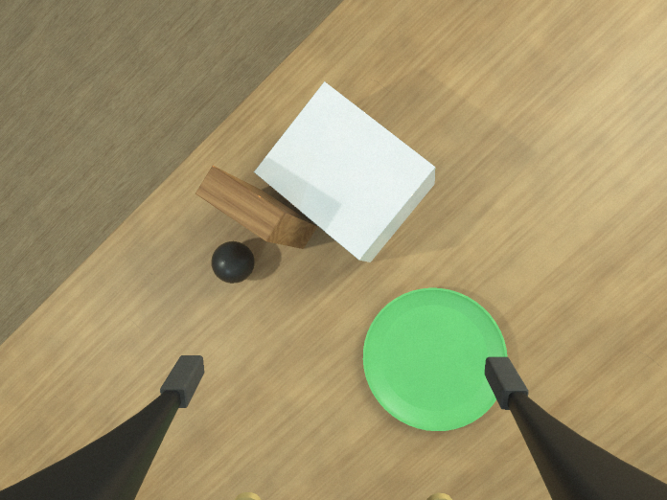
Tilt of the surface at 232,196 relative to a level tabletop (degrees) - 0 deg
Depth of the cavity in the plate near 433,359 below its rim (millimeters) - 8 mm
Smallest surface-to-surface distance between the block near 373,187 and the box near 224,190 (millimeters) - 6 mm
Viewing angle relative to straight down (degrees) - 12 deg
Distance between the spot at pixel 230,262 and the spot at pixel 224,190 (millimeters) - 99 mm
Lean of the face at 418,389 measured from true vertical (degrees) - 90 deg
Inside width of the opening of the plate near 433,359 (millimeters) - 133 mm
